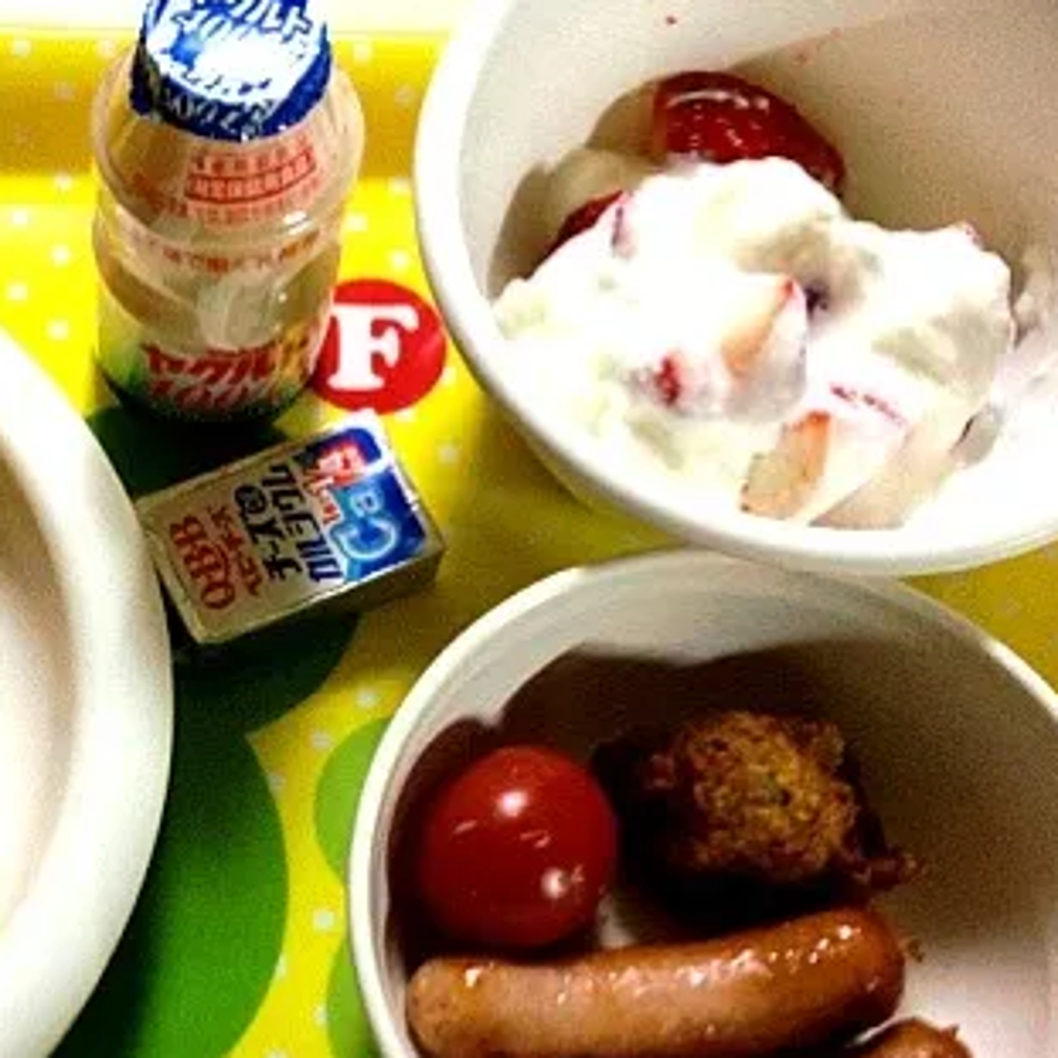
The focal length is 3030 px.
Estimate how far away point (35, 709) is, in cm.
51.2
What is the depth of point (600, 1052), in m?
0.459
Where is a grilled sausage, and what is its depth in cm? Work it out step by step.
Pixel: (661, 1001)
Edges: (413, 1029), (903, 974)
Apparent span = sqrt((903 - 413)**2 + (1029 - 974)**2) = 493 px
True span ~ 7.5 cm
Depth = focal length * true span / apparent span = 3030 * 7.5 / 493 = 46.1 cm
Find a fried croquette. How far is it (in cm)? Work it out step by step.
Pixel: (750, 811)
Edges: (597, 773), (916, 862)
Apparent span = sqrt((916 - 597)**2 + (862 - 773)**2) = 331 px
True span ~ 5.2 cm
Depth = focal length * true span / apparent span = 3030 * 5.2 / 331 = 47.6 cm
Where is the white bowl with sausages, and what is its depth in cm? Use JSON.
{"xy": [967, 920], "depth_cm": 48.9}
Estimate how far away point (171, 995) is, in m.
0.500
